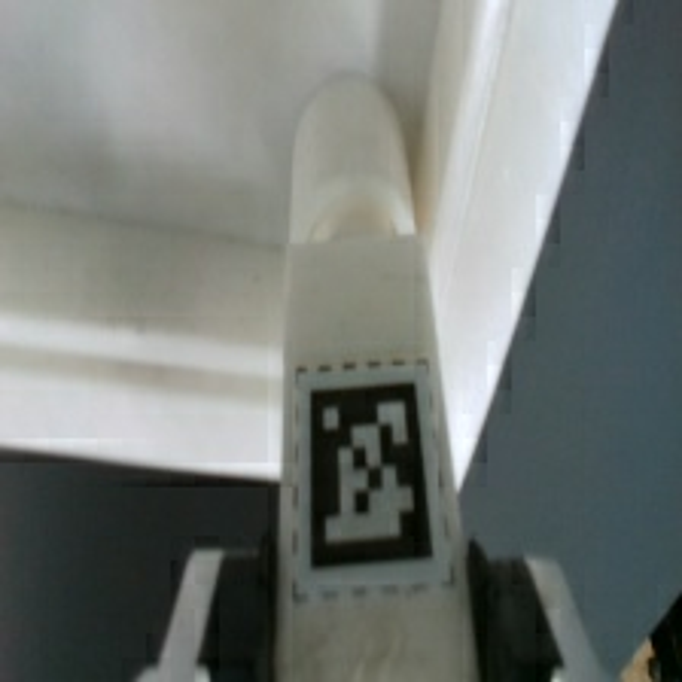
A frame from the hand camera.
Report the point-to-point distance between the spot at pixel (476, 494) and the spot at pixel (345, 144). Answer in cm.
12.8

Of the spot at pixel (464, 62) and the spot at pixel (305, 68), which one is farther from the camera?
spot at pixel (305, 68)

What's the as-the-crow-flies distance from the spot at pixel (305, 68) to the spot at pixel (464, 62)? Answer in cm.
4.5

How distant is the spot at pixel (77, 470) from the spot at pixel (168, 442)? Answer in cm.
7.6

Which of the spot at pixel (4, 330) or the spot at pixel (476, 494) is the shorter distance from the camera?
spot at pixel (4, 330)

